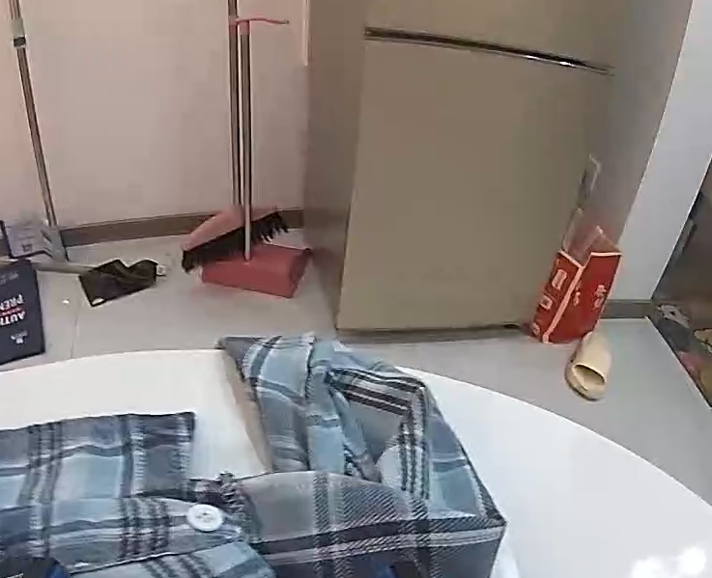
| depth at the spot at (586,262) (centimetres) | 138 |
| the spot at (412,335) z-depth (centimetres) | 145 |
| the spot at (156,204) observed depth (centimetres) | 154 |
